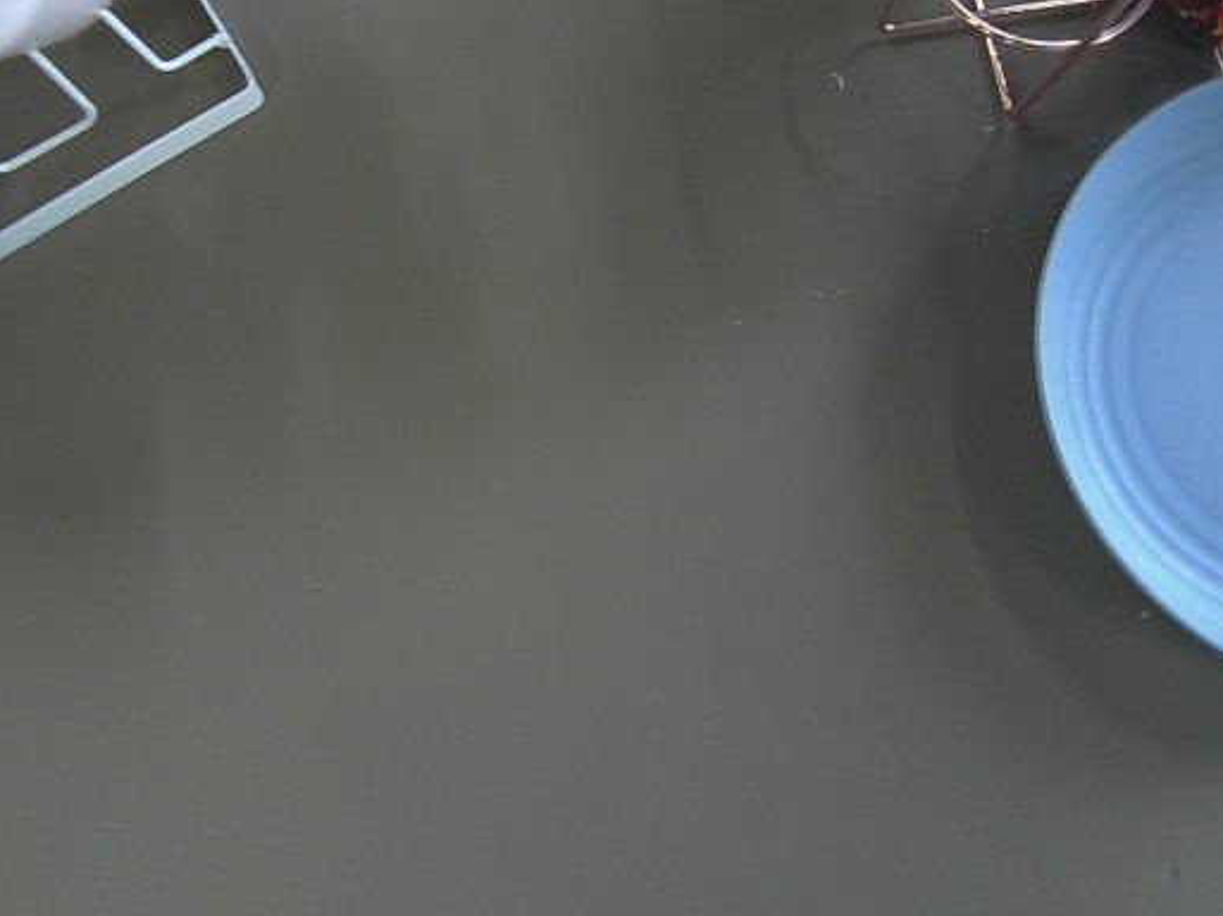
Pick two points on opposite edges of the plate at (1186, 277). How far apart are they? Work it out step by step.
True size ~ 19.0 cm
Edges: (1184, 94), (1184, 623)
Size in pixels = 623 - 94 = 529 px
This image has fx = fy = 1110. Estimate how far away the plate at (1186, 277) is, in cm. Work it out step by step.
Distance = focal length * true size / size in pixels = 1110 * 19.0 / 529 = 39.9 cm
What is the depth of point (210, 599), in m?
0.395
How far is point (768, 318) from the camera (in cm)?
41.5
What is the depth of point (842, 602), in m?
0.393
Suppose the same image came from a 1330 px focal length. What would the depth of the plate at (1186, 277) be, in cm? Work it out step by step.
Distance = focal length * true size / size in pixels = 1330 * 19.0 / 529 = 47.8 cm
